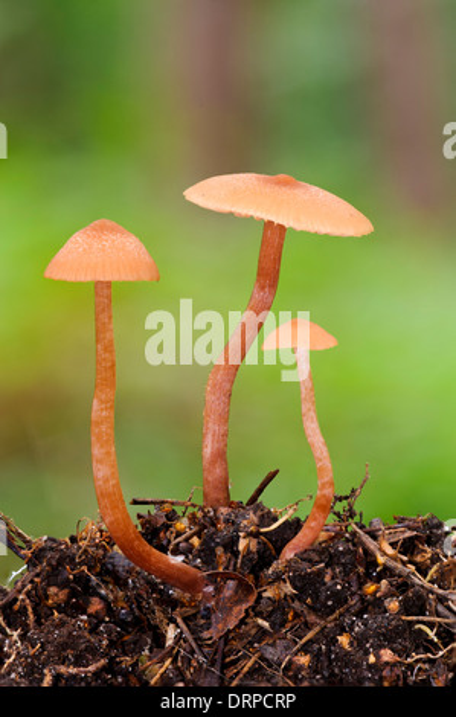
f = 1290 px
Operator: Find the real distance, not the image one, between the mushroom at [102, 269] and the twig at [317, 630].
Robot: roughly 7.1 centimetres
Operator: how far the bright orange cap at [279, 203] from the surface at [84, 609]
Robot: About 7.8 centimetres apart.
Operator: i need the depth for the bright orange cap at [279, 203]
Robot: The depth is 21.5 centimetres.
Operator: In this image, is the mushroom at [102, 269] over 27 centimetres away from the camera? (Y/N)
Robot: N
